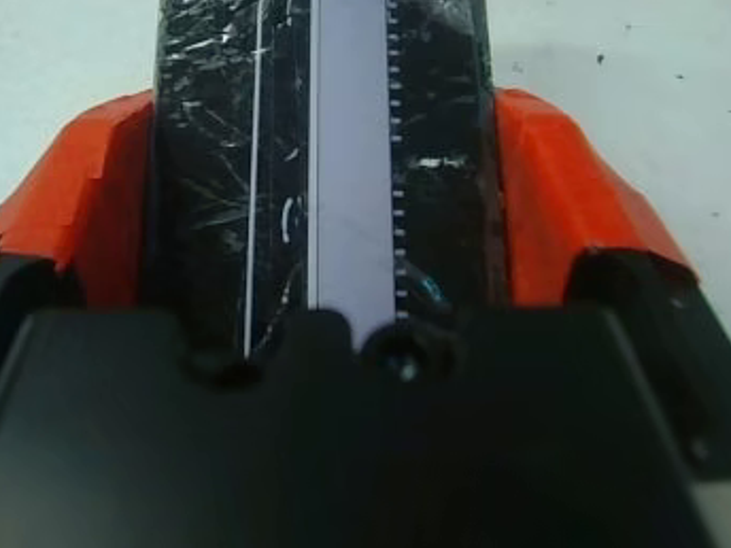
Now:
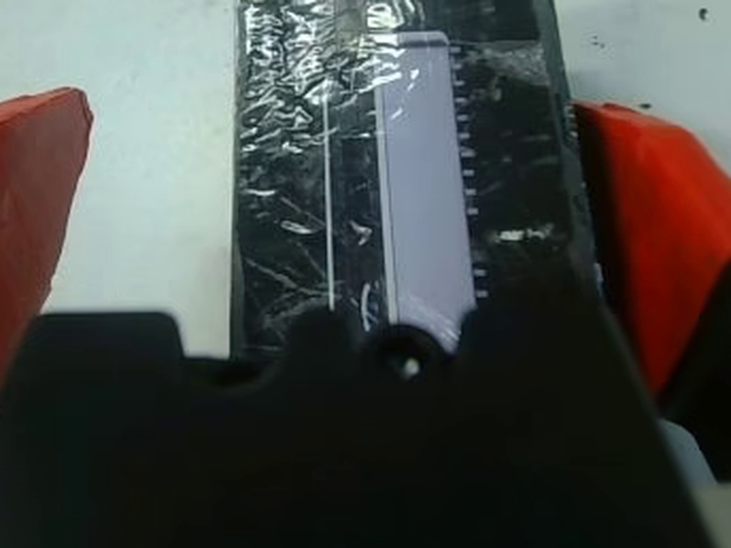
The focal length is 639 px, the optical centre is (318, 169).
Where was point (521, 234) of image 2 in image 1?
[438, 162]
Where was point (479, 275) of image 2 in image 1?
[397, 195]
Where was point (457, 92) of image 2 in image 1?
[391, 29]
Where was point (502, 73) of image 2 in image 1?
[433, 17]
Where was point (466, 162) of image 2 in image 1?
[394, 93]
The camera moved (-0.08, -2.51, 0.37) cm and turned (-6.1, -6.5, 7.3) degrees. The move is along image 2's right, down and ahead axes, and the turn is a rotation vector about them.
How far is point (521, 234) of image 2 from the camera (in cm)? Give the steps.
In image 1: (438, 162)
Lens distortion: small
Corrected for the turn = (438, 162) rotated by (6.1, 6.5, -7.3) degrees = (510, 72)
Disparity in y = 72 - 234 = -162 px
Pixels from centre = 72 - 169 = -97 px
Depth = (focal length · move down - pixels from centre · move ahead) / disparity = (639 · (-2.51) - (-97) · 0.37) / (-162) = (-1603.89 - (-35.89)) / (-162) = -1568 / (-162) = 9.7 cm
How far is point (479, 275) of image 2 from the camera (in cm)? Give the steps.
In image 1: (397, 195)
Lens distortion: small
Corrected for the turn = (397, 195) rotated by (6.1, 6.5, -7.3) degrees = (470, 112)
Disparity in y = 112 - 275 = -163 px
Pixels from centre = 112 - 169 = -57 px
Depth = (focal length · move down - pixels from centre · move ahead) / disparity = (639 · (-2.51) - (-57) · 0.37) / (-163) = (-1603.89 - (-21.09)) / (-163) = -1582.8 / (-163) = 9.7 cm
